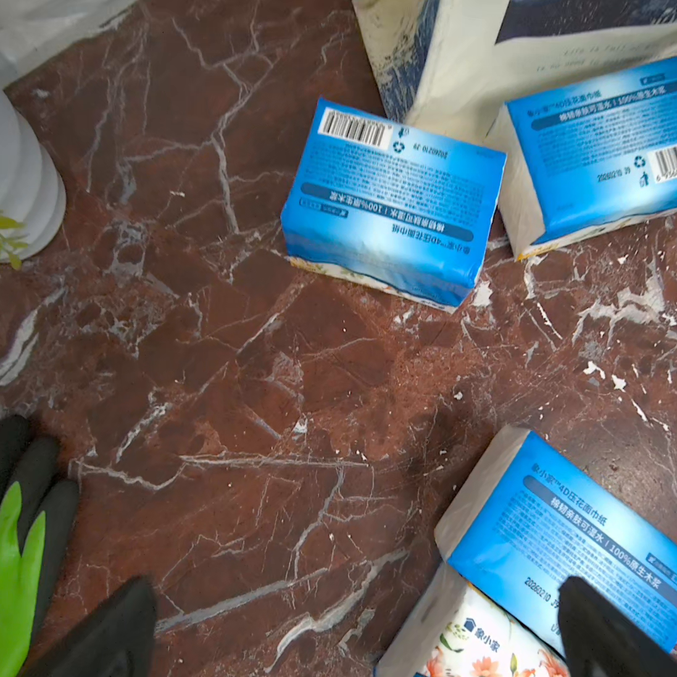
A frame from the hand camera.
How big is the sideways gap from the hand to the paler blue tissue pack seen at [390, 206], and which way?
1.9 centimeters to the right.

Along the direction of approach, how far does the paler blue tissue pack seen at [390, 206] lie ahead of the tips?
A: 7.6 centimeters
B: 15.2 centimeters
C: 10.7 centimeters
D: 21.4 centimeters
D

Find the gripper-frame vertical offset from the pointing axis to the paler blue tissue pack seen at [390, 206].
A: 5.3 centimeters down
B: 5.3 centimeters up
B

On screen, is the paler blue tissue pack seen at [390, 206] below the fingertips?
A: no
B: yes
A

